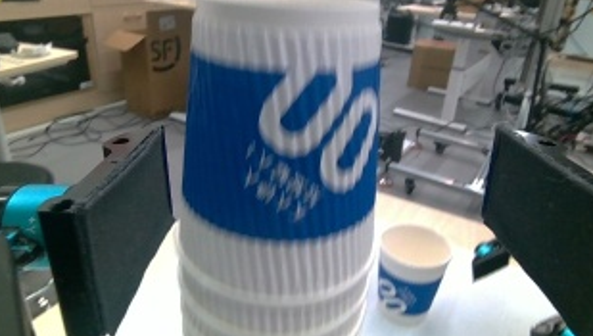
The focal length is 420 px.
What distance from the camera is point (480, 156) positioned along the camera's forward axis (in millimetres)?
2501

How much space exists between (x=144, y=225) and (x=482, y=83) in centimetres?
360.1

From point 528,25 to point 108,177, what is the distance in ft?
6.316

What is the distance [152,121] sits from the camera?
2605 millimetres

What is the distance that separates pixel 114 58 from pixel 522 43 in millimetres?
2389

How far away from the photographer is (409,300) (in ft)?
1.488

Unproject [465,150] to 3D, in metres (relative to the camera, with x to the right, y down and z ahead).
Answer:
(1.036, -0.108, 2.567)

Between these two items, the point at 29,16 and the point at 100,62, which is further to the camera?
the point at 100,62

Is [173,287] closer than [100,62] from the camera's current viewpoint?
Yes

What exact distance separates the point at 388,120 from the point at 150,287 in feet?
8.418

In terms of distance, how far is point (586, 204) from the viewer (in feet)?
0.241

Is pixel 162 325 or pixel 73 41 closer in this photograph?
pixel 162 325

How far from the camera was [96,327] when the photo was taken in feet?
0.238

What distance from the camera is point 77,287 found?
0.229 feet

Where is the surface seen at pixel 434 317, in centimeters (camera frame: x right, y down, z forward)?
(15.9, 17.2, 49.0)

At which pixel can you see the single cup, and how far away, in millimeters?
(409,271), 432 millimeters

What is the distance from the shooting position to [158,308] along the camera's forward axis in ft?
1.564

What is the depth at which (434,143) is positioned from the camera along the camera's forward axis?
2.638 m
